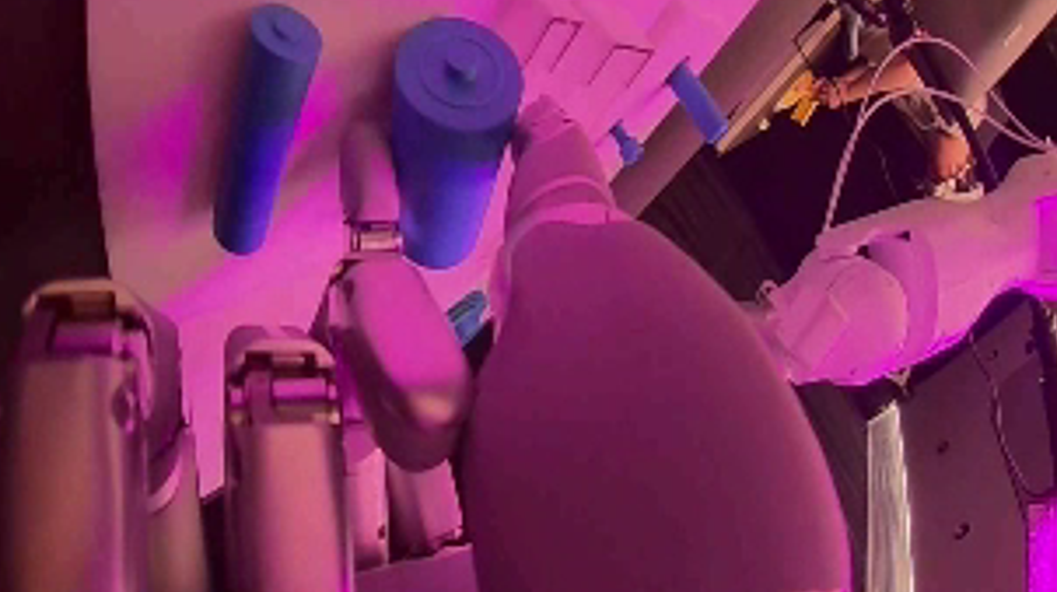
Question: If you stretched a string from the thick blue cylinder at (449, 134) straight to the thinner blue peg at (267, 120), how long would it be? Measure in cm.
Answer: I'd say 4.2 cm.

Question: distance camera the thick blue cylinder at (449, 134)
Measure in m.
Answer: The camera is 0.108 m from the thick blue cylinder at (449, 134).

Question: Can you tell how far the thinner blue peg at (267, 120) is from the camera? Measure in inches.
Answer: Somewhere near 3.3 in.

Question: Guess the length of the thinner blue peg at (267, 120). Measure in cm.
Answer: I make the thinner blue peg at (267, 120) about 5.0 cm.

